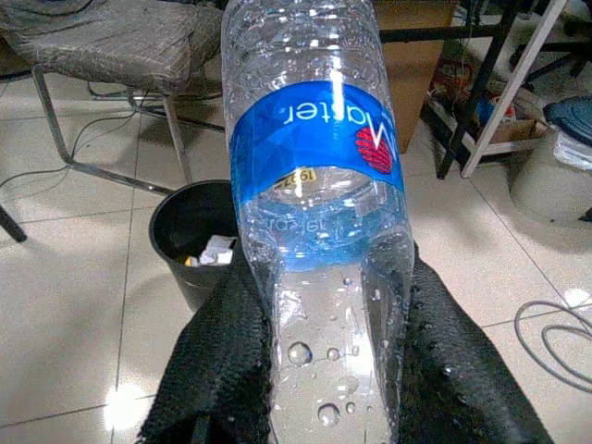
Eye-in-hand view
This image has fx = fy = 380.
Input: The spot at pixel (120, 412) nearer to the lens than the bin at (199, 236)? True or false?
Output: True
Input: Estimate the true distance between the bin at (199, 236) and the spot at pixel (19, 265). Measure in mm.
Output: Approximately 472 mm
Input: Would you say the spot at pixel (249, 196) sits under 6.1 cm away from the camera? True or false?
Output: False
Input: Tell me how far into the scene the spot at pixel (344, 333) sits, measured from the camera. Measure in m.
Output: Approximately 0.073 m
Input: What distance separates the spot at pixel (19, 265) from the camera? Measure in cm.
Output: Approximately 93.7 cm
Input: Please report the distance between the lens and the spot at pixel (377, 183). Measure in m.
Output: Approximately 0.081 m
